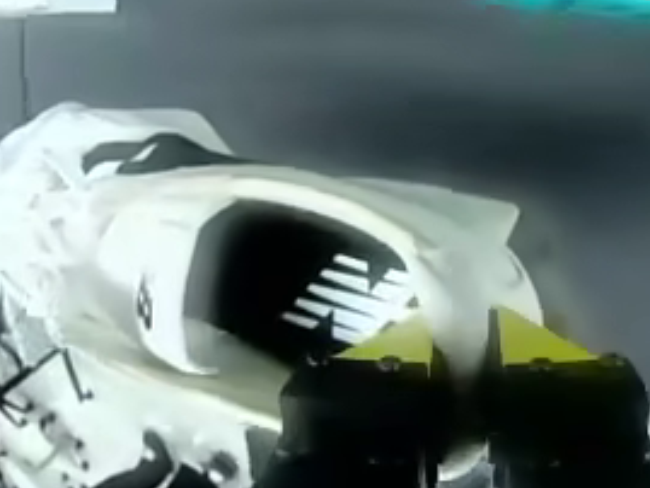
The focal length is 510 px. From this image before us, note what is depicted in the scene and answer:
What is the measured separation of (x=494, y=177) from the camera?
1.345 ft

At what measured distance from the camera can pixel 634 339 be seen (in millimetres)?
422

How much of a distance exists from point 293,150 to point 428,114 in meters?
0.134

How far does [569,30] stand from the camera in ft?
1.106

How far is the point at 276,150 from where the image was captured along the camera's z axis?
0.482m

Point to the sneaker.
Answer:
(238,250)

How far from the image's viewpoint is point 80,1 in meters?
0.451

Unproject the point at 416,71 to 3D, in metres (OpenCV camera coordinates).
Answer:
(0.074, -0.142, 0.400)

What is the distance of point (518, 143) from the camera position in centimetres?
39.1

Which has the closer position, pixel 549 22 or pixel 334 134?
pixel 549 22

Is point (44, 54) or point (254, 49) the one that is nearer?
point (254, 49)

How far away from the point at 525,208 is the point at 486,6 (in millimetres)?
175

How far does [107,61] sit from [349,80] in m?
0.306

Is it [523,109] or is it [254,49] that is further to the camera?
[254,49]

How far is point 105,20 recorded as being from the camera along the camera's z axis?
0.515 metres

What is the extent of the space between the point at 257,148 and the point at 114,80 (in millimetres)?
207

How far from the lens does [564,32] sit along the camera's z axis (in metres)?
0.340

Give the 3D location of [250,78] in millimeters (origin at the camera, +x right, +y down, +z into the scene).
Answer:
(-75, -151, 464)
